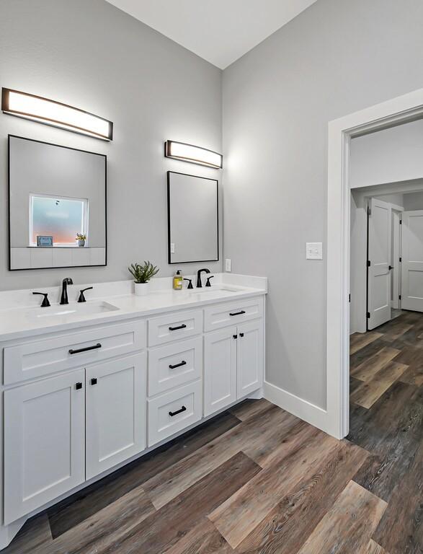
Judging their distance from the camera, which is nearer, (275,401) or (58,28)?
(58,28)

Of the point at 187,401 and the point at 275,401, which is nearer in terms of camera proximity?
the point at 187,401

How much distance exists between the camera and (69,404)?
1.37 meters

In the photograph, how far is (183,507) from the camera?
1.42m

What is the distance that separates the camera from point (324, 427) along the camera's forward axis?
1.99 meters

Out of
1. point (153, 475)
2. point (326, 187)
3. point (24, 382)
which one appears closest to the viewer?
point (24, 382)

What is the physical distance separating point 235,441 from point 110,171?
6.69ft

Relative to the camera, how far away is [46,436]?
1.30 metres

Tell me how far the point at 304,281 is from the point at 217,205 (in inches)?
43.8

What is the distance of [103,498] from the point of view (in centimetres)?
147

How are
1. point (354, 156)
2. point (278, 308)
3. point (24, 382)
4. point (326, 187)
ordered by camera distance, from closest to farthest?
point (24, 382) < point (326, 187) < point (278, 308) < point (354, 156)

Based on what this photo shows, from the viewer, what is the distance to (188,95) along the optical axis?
2.47 m

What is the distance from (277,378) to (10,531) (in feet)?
5.94

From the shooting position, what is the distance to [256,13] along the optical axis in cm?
206

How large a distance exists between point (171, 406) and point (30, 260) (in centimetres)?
123

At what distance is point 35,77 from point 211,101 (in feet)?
4.80

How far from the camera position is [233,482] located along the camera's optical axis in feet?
5.13

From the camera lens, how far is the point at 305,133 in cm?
205

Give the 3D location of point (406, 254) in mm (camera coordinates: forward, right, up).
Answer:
(5777, 3942, 458)

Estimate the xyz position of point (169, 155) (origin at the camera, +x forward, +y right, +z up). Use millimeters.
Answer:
(2320, -339, 984)

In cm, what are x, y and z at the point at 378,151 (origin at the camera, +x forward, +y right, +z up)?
(352, 206, 154)

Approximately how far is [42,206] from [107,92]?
3.12 ft

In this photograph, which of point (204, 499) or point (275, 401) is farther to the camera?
point (275, 401)
